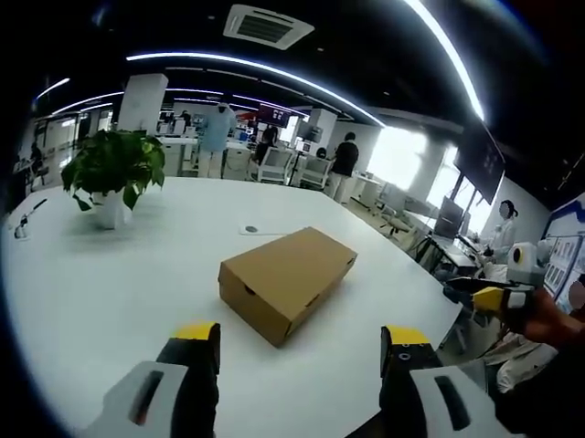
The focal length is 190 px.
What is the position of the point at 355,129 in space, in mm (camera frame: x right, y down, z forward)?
(1615, -3256, 4946)

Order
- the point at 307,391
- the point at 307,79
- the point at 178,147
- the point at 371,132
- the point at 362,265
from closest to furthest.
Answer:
the point at 307,391
the point at 362,265
the point at 178,147
the point at 307,79
the point at 371,132

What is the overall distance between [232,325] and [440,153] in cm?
489.6

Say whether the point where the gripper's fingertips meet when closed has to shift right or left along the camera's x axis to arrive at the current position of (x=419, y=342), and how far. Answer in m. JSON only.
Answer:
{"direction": "right", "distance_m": 0.066}

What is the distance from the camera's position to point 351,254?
1.525 feet

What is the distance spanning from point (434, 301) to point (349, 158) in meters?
3.04

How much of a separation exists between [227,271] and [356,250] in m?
0.54

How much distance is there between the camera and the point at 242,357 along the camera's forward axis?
255mm

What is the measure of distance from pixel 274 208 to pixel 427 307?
72.1 centimetres

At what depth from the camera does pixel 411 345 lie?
77mm

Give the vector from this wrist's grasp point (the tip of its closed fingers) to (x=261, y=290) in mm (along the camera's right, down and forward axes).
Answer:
(-57, 29, 155)

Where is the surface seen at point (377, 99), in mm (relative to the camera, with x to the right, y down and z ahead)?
(1804, -3284, 3451)

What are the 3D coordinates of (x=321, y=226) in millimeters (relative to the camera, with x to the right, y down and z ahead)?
(85, -46, 808)

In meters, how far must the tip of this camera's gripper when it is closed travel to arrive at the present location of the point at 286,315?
0.14

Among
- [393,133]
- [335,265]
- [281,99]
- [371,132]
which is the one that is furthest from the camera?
[281,99]

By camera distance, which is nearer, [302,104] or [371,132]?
[371,132]

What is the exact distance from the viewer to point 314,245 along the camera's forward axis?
1.492ft

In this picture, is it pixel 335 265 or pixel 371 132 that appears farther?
pixel 371 132

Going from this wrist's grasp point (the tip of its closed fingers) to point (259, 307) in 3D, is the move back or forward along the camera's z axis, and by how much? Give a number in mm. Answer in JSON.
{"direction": "forward", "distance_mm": 154}

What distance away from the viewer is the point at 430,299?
1.799 feet

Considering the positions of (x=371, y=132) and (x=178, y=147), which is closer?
(x=178, y=147)

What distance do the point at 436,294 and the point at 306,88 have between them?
17.067ft

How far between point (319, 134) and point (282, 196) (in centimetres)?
302.7

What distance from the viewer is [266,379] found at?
233mm

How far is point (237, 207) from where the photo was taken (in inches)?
28.89

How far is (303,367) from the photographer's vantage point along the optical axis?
0.883ft

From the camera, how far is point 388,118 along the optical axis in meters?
4.00
